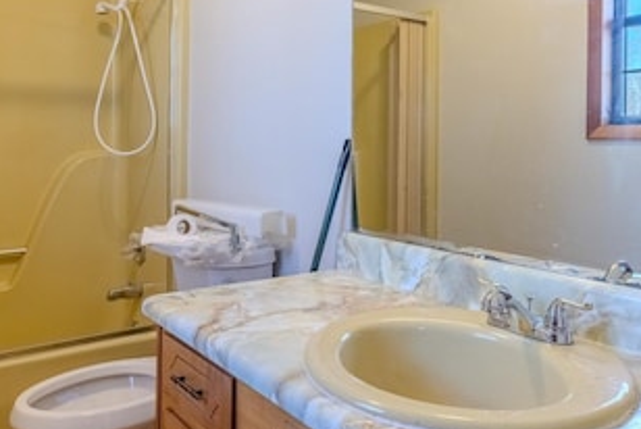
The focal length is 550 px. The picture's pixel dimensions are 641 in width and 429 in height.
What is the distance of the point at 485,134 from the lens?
4.02ft

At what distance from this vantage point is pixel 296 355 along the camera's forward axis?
90 centimetres

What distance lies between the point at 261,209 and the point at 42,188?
1.33 meters

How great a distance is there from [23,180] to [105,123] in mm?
448

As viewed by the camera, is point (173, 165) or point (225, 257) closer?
point (225, 257)

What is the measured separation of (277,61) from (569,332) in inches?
46.8

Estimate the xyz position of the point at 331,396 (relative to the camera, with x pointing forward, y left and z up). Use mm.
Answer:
(759, -14, -235)

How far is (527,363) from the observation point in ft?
3.09

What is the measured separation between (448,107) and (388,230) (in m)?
0.35

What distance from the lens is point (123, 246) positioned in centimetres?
266

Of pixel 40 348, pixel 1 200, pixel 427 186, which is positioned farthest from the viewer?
pixel 1 200

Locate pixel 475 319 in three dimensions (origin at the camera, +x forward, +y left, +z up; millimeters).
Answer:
(1071, -290, -191)

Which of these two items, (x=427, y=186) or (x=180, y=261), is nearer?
(x=427, y=186)

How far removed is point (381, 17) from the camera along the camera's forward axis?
1395 millimetres

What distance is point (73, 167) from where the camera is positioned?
8.48 ft

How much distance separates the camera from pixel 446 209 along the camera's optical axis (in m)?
1.30

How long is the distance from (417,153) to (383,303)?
1.27ft

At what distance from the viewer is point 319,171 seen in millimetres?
1624

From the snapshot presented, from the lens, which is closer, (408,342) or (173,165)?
(408,342)

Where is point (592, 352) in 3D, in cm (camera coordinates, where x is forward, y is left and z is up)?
(91, -43, -21)

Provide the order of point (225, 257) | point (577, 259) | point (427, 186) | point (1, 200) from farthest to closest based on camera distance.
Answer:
point (1, 200) → point (225, 257) → point (427, 186) → point (577, 259)

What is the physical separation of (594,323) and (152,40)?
2.18 meters

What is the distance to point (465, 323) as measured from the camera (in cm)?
106
